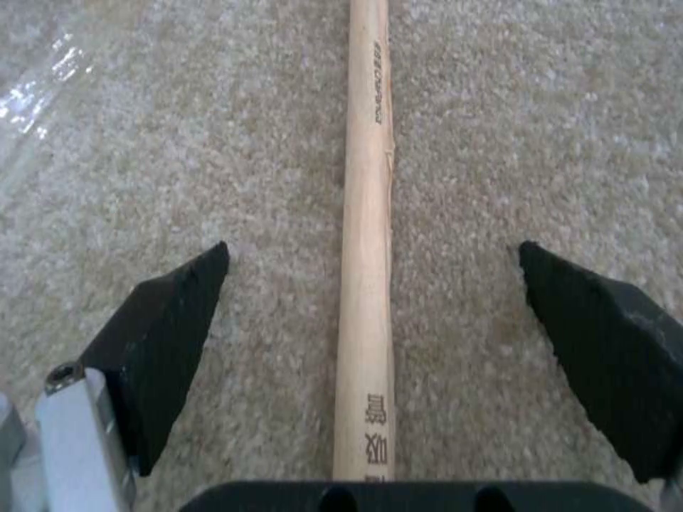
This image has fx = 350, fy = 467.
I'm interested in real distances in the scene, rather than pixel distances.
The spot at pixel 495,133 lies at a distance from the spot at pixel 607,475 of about 0.098 m.
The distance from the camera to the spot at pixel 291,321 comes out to 0.119 m.
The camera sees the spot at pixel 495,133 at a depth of 0.145 m.
